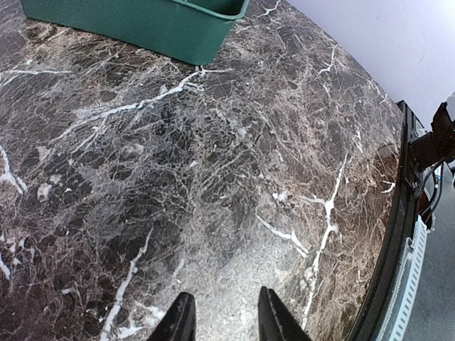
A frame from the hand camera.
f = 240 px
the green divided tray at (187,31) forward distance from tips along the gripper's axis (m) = 0.20
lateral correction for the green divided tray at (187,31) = left
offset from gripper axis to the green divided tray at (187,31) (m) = left 0.04, up 0.13
